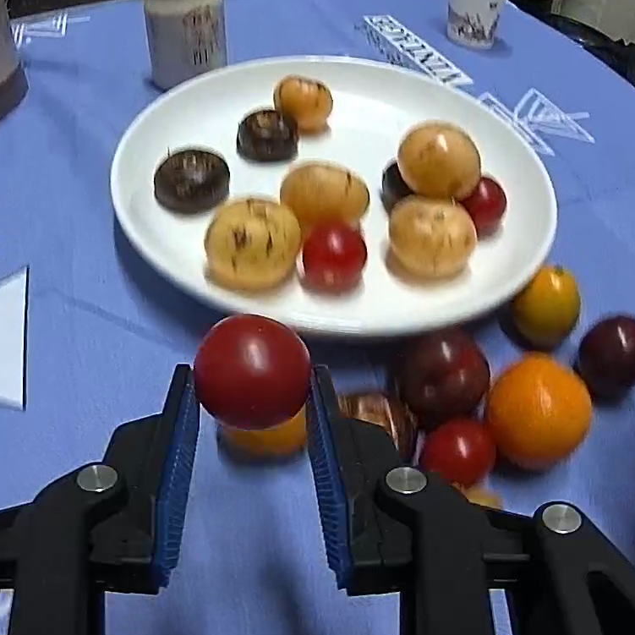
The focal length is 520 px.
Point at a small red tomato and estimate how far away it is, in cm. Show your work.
Position in the image: (332, 251)
Endpoints: (334, 221), (334, 293)
Size in the image = 293 - 221 = 72 px
Physical size ~ 3.4 cm
Distance = focal length * physical size / size in the image = 520 * 3.4 / 72 = 24.6 cm
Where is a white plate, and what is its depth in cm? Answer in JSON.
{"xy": [379, 102], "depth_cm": 37.4}
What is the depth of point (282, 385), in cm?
11.0
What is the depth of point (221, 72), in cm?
36.7
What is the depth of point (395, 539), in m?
0.069
